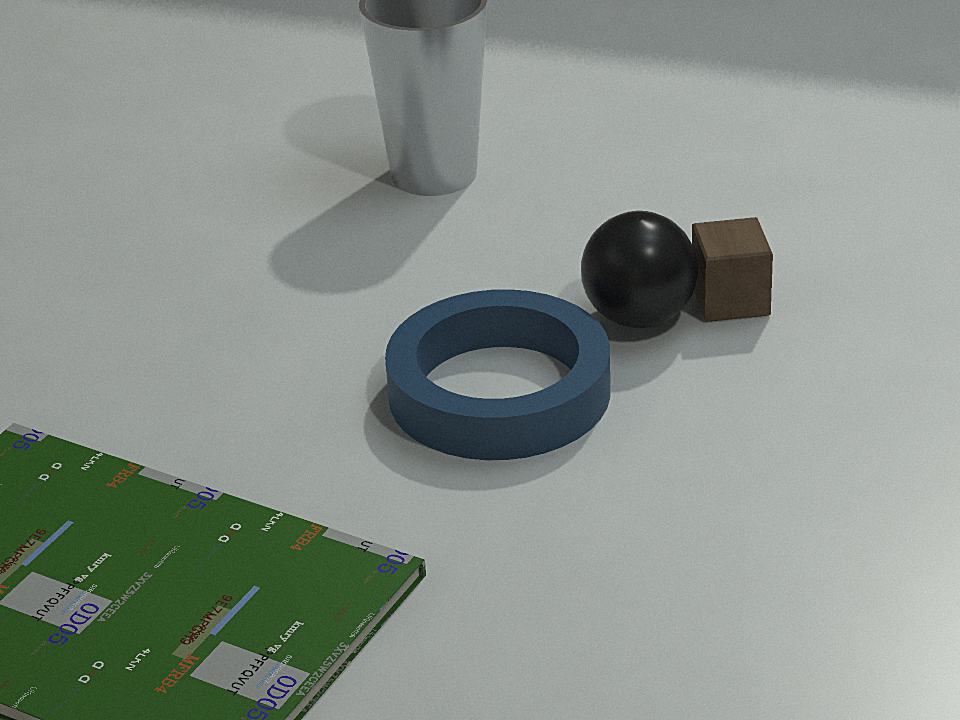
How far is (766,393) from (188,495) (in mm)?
273

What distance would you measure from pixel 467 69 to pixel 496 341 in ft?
0.539

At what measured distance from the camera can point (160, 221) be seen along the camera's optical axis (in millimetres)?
1202

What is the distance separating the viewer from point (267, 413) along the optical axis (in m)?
1.054

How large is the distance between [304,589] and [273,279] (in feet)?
0.844

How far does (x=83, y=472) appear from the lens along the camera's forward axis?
100.7 centimetres

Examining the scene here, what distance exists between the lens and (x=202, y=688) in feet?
2.912

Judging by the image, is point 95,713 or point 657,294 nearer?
point 95,713

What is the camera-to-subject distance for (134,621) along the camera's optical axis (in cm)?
92.2

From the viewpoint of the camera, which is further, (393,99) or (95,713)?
(393,99)

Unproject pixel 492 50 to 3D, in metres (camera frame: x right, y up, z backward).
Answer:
(0.007, 0.186, -1.349)

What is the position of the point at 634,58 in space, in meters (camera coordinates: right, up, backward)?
(0.092, 0.179, -1.332)

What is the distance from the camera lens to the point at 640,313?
1.072 metres

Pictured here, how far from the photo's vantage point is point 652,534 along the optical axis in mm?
969

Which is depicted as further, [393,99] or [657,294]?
[393,99]

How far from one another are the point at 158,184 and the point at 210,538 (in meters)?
0.326

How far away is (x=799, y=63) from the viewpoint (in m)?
1.318
